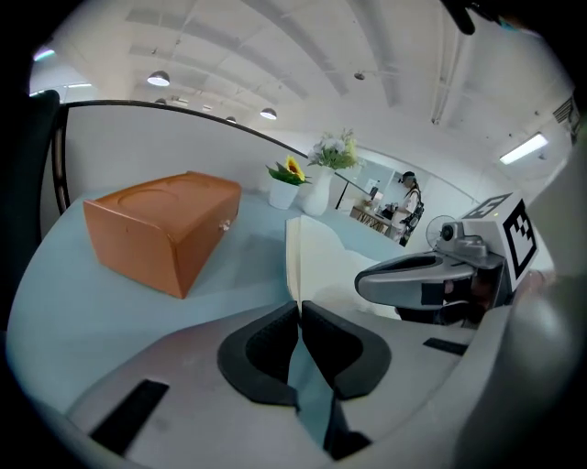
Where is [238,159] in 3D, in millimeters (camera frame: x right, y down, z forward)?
(-220, -286, 476)

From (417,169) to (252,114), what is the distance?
5.719 metres

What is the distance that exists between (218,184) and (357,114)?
4.588 m

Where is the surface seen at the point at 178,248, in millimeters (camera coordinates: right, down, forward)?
(-100, 13, 97)

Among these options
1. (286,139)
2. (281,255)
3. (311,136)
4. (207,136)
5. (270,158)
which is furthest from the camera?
(286,139)

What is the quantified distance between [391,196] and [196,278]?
3986 mm

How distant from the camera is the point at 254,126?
14.801 ft

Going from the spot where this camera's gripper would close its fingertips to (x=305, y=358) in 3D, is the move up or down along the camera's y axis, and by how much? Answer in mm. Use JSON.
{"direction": "down", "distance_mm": 68}

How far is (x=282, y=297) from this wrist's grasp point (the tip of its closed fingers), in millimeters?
69

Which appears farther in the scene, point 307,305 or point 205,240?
point 205,240

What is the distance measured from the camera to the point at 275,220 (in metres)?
0.386

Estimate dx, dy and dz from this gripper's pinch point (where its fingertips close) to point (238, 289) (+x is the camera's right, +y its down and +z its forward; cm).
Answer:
(-7.8, 1.5, 4.3)

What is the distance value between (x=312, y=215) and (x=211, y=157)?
0.434 meters

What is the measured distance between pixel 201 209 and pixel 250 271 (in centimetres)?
10.6

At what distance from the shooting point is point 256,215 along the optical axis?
1.205 ft

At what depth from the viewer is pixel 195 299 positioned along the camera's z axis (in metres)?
0.120

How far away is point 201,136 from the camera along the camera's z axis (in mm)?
336

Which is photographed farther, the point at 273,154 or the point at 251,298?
the point at 273,154

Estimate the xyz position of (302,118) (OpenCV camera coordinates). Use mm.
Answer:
(212, -3933, 3913)

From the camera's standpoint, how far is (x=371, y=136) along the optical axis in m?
2.891

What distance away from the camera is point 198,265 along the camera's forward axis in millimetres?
145

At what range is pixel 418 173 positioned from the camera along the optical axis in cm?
252.0

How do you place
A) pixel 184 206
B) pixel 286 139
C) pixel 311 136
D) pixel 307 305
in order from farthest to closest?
pixel 286 139 > pixel 311 136 > pixel 184 206 > pixel 307 305

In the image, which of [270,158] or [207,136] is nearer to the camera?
[207,136]

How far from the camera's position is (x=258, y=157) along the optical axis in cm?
52.9

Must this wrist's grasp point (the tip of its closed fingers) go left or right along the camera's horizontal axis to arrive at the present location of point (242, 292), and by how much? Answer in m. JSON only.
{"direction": "left", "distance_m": 0.072}

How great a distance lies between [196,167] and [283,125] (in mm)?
5478
